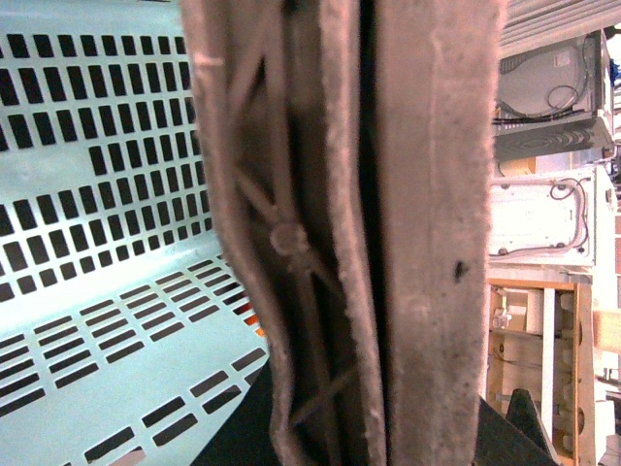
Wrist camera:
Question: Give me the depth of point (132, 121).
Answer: 28.7 centimetres, roughly.

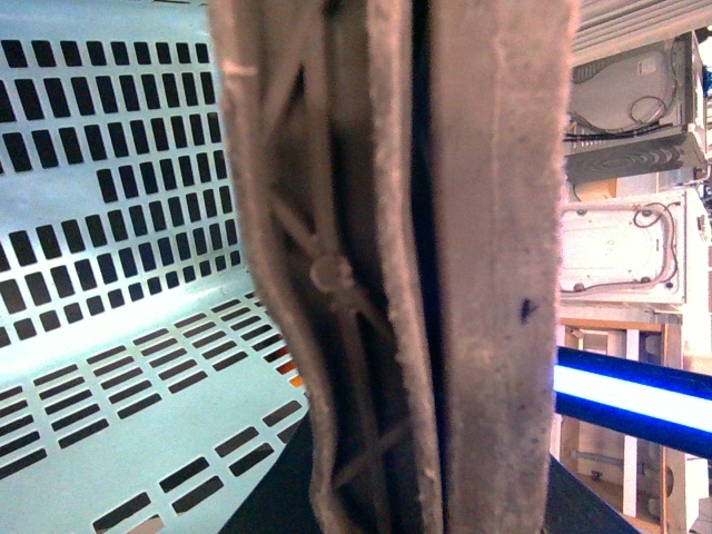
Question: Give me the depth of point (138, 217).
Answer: 29.5 centimetres, roughly.

